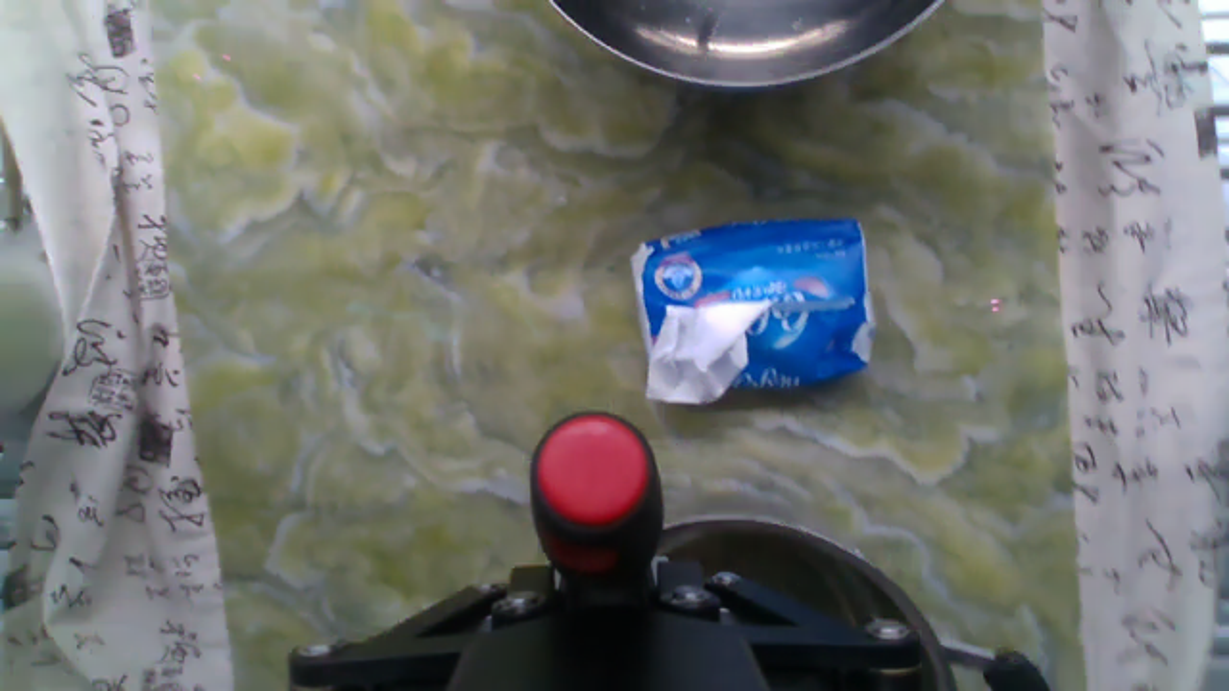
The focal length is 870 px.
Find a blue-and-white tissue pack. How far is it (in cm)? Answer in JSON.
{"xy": [757, 317], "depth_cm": 54.4}
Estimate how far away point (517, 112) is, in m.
0.594
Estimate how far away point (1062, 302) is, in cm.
57.0
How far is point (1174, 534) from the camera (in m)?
0.568
